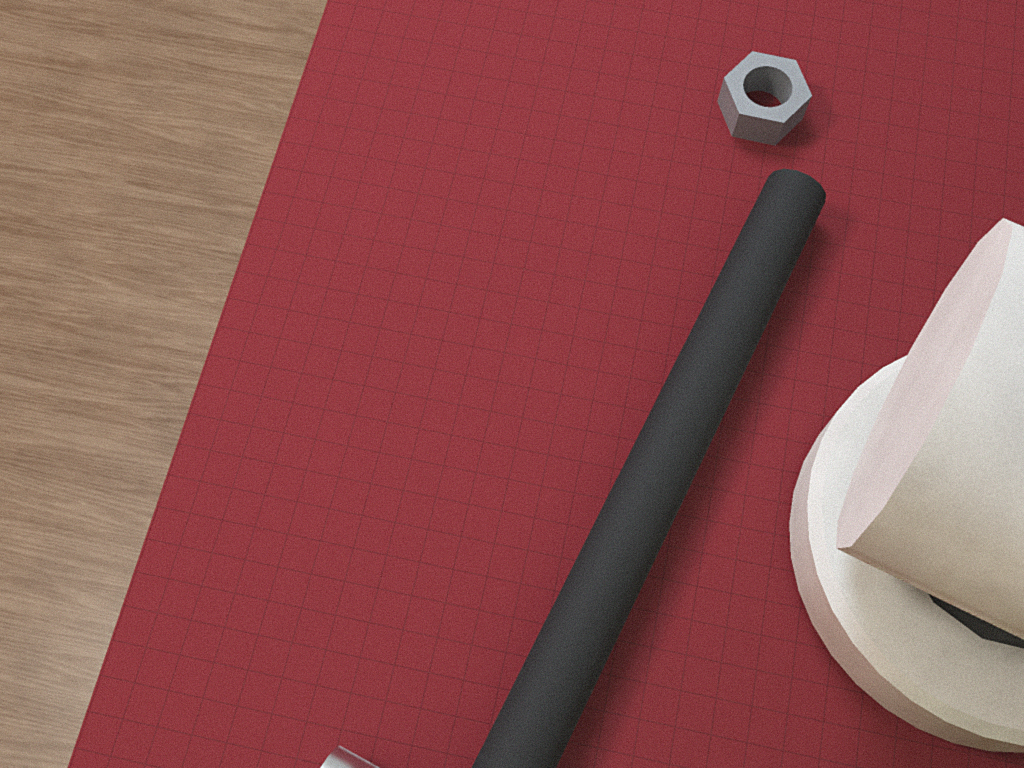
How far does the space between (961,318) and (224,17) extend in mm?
1232

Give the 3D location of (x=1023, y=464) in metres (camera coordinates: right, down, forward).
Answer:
(0.127, 0.020, 0.283)

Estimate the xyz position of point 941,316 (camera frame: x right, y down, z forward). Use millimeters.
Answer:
(135, -21, 357)

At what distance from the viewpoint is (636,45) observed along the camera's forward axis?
1.642 ft

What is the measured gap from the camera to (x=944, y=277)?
45.9 centimetres

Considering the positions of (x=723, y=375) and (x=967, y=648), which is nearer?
(x=967, y=648)

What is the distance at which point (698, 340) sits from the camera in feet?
1.390

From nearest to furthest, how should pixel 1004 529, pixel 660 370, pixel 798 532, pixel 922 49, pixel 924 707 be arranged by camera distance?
1. pixel 1004 529
2. pixel 924 707
3. pixel 798 532
4. pixel 660 370
5. pixel 922 49

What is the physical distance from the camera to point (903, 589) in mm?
378

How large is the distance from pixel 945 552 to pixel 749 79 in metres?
0.251

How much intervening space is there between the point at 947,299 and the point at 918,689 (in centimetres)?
12.6

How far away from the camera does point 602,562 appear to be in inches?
15.38

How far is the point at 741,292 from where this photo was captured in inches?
16.86

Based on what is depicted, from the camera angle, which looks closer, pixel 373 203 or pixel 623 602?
pixel 623 602

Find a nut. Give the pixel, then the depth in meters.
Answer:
(771, 81), 0.484 meters

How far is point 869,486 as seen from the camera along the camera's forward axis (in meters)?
0.338

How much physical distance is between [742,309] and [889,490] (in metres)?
0.135

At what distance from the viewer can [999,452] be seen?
0.931 ft
